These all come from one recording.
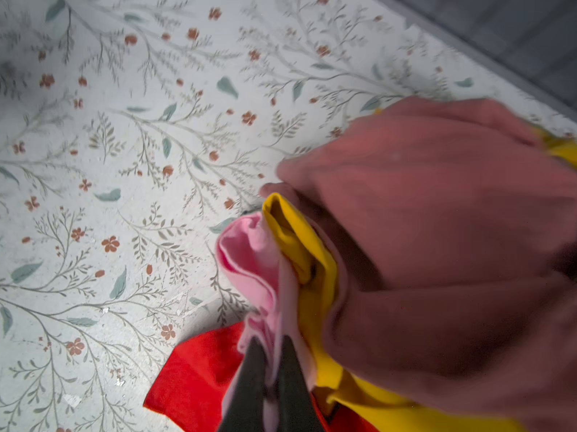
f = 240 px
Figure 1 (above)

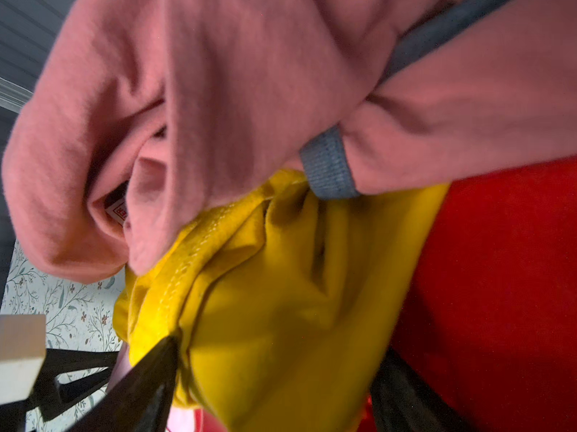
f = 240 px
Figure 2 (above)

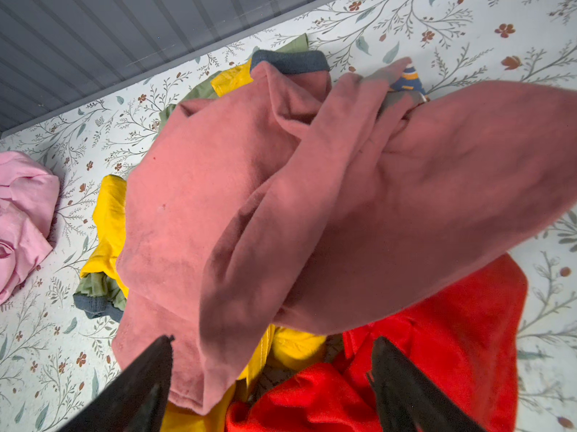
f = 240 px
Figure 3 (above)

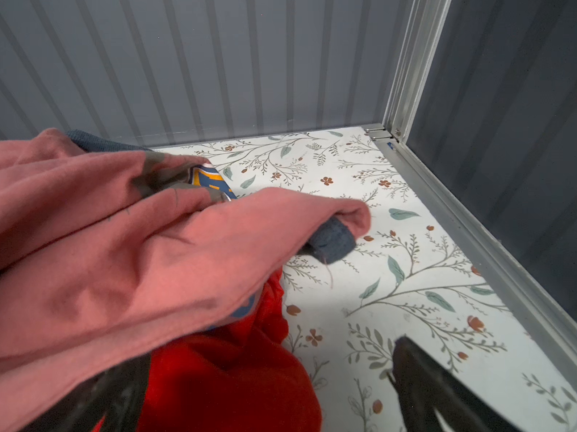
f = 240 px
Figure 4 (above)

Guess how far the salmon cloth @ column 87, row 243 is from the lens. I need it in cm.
That's 10.7 cm.
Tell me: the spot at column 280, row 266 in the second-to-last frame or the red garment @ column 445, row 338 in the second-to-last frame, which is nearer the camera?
The spot at column 280, row 266 in the second-to-last frame is nearer the lens.
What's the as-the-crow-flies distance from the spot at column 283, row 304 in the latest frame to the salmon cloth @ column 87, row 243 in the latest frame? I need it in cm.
About 15.3 cm.
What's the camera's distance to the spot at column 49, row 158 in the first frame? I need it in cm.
It's 24.9 cm away.
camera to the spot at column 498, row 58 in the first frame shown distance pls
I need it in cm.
Looks like 37.0 cm.
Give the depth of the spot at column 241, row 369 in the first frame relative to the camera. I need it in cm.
Its depth is about 7.4 cm.
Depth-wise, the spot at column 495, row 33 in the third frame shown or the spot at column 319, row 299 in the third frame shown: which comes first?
the spot at column 319, row 299 in the third frame shown
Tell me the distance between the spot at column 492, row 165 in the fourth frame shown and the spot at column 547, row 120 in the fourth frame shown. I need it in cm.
It's about 6.8 cm.
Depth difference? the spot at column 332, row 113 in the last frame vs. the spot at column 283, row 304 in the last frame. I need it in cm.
by 24.5 cm
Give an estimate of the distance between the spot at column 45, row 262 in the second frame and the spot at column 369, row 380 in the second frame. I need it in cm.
Around 15.9 cm.
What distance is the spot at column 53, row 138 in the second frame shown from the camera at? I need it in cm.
7.8 cm or so.
